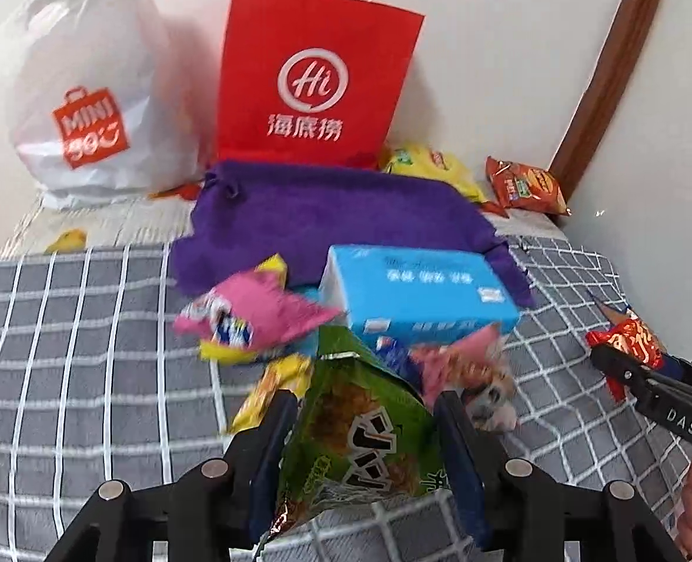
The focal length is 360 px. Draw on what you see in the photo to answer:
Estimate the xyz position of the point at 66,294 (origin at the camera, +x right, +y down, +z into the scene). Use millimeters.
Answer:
(-261, 7, 262)

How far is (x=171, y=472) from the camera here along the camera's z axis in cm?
18.4

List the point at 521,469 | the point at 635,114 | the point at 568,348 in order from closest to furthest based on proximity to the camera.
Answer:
the point at 521,469 < the point at 568,348 < the point at 635,114

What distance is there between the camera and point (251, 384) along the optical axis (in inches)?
9.85

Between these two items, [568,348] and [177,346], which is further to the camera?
[568,348]

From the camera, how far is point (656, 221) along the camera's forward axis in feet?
1.593

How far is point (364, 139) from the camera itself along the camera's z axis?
0.463 metres

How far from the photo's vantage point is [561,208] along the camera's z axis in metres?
0.641

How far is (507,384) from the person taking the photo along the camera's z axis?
0.682 feet

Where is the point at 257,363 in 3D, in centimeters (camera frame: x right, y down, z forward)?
(-6.7, 6.2, 26.4)

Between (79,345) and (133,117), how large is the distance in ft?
0.832

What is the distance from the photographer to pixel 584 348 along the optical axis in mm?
348

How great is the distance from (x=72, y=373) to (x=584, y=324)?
21.41 inches

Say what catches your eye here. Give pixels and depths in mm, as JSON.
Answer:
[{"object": "white plastic bag", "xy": [90, 99], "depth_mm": 288}, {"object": "green snack packet", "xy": [366, 440], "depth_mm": 94}, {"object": "red paper bag", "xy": [313, 76], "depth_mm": 392}, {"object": "checked bedspread", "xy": [78, 370], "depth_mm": 218}]

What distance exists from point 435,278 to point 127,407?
258 millimetres

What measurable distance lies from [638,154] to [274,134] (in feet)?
2.195

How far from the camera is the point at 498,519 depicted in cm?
5.6

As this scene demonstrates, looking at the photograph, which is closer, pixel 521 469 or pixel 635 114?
pixel 521 469
